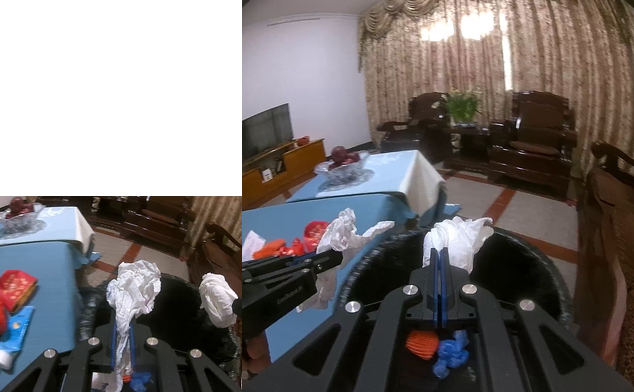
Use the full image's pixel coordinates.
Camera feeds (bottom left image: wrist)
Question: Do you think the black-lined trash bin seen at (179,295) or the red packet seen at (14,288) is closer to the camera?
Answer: red packet

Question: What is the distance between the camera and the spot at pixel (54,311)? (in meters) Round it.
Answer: 0.25

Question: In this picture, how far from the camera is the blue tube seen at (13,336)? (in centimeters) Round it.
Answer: 18

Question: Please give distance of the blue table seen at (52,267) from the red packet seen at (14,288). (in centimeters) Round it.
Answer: 13

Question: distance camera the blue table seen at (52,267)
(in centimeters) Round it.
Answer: 33

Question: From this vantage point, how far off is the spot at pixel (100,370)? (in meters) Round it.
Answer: 0.07

